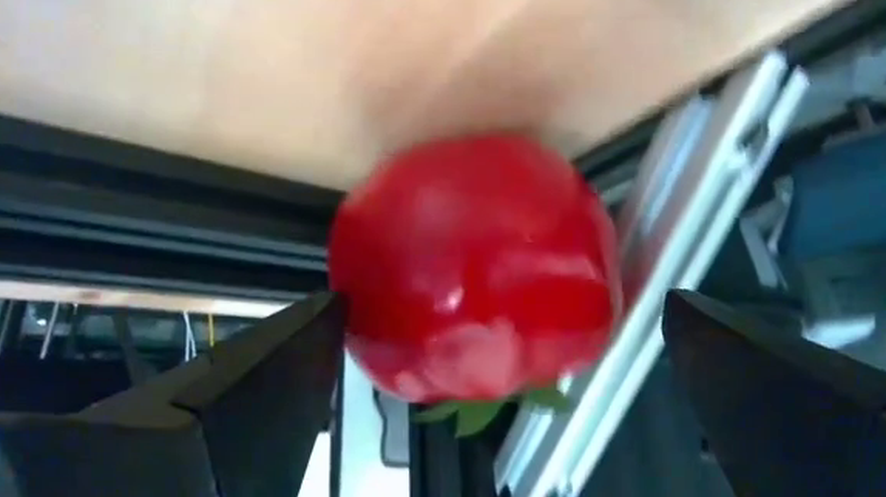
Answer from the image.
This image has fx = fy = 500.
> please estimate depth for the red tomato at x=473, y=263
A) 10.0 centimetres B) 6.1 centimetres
A
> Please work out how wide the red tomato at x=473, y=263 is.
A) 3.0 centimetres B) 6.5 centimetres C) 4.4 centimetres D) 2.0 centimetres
B
